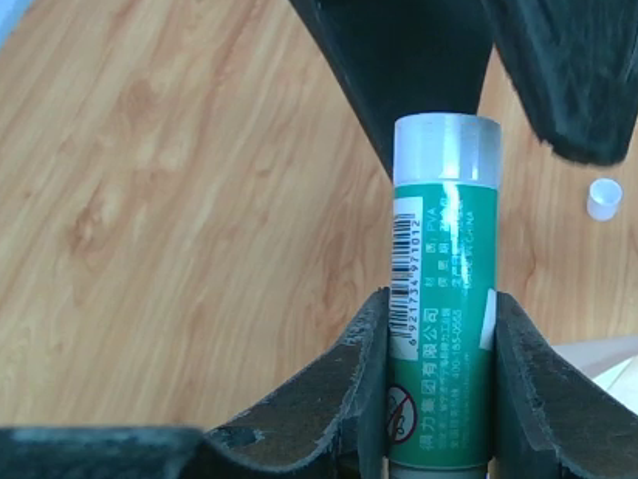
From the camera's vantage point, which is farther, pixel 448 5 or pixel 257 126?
pixel 257 126

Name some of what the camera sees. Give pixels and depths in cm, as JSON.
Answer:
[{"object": "green glue stick", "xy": [445, 268], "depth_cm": 11.1}]

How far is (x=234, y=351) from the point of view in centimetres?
42.4

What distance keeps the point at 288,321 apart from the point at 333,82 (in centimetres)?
19.8

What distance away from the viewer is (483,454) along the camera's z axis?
0.362ft

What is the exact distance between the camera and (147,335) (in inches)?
17.42

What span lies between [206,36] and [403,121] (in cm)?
49.0

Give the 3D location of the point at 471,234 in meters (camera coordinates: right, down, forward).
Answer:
(0.026, -0.001, 0.111)

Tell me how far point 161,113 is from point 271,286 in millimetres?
181

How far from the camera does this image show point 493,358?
113 mm

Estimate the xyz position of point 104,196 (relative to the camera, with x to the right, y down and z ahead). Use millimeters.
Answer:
(-147, -31, 507)

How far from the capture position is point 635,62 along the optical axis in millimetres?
88

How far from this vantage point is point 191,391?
41.7cm

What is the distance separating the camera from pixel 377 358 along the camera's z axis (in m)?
0.105

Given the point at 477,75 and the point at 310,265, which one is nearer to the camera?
the point at 477,75

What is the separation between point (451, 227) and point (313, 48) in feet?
1.509

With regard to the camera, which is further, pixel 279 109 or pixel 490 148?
pixel 279 109

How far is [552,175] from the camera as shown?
438mm
